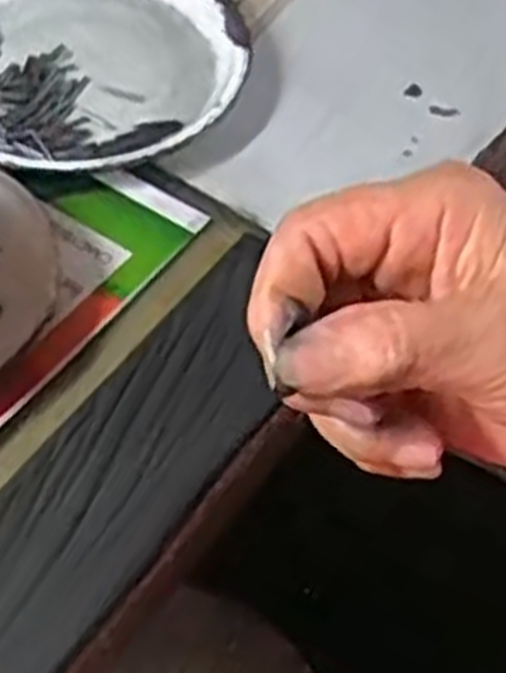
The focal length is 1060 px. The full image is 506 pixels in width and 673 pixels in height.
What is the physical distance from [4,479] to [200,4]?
0.768ft

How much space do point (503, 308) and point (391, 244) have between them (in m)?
0.033

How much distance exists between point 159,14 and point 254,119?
71 millimetres

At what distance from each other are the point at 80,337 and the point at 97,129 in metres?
0.104

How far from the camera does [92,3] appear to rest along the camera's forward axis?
1.534 feet

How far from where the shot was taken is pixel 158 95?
0.430 m

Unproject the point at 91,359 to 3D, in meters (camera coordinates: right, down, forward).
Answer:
(-0.054, 0.008, 0.353)

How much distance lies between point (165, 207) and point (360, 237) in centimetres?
14.2

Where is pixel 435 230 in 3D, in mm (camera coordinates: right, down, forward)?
(46, -26, 275)

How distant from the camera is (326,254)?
0.274 m

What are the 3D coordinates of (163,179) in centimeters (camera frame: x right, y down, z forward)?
(-3.4, -5.9, 41.0)

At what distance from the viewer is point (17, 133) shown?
1.354 ft

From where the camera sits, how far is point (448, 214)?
10.76 inches

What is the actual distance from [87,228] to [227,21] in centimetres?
12.0

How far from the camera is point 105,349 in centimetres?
35.5

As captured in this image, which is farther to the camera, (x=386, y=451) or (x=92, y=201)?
(x=92, y=201)

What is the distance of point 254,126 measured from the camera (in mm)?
435

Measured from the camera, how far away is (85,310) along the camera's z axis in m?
0.366

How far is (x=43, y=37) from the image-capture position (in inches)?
17.95
